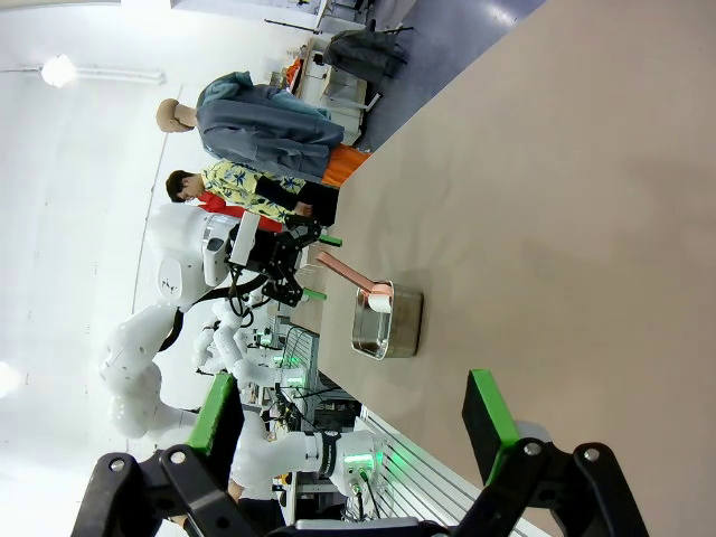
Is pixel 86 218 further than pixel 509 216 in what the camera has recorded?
Yes

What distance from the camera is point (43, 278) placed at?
3605 millimetres

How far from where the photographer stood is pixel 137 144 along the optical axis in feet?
13.048

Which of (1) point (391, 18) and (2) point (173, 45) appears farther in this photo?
(2) point (173, 45)

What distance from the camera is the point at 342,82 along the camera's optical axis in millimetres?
3707

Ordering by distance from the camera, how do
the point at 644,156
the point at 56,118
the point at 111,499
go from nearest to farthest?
the point at 111,499, the point at 644,156, the point at 56,118

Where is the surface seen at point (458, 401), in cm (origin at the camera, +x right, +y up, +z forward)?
(12.5, -15.8, 48.9)

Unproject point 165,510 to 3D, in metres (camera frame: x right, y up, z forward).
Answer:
(-0.056, -0.067, 0.094)

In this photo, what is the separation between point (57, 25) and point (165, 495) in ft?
16.304

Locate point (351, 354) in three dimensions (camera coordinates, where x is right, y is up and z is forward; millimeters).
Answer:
(-17, -179, 924)

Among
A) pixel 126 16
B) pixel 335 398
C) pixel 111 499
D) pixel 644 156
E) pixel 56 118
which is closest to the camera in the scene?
pixel 111 499

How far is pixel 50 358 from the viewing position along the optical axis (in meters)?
3.620

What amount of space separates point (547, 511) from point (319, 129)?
1868 mm

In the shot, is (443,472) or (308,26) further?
(308,26)

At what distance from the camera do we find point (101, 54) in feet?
11.324

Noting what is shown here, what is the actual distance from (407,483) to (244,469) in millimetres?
398

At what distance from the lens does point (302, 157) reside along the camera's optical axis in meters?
1.904

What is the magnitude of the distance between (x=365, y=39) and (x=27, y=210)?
4.093m

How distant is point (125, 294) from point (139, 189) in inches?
46.16

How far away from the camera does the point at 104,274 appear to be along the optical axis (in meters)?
3.879

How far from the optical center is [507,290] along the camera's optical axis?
0.438 meters

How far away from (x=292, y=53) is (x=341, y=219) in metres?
3.725

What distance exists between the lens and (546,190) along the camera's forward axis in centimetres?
39.5
